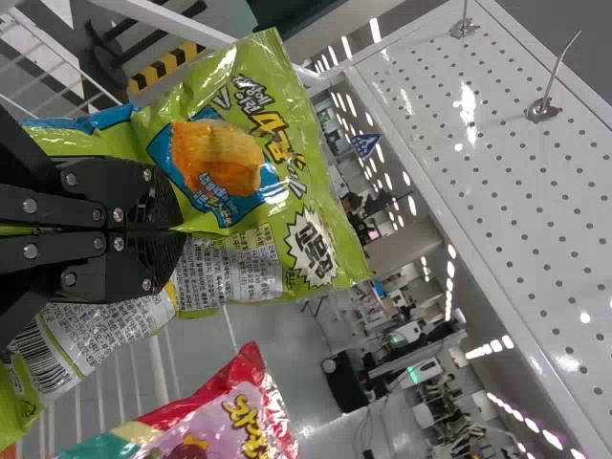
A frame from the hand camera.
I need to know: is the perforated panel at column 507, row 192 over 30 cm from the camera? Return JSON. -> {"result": true}
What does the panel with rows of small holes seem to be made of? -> It seems to be made of white-painted metal.
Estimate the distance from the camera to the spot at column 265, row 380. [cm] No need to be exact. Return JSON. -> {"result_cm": 34}
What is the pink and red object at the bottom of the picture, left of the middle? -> It is a shiny snack bag with yellow lettering.
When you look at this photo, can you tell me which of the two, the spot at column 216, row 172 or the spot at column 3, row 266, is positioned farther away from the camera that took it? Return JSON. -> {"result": "spot at column 216, row 172"}
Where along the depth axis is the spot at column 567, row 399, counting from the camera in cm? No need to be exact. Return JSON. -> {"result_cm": 29}
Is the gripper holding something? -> Yes, the gripper is holding something.
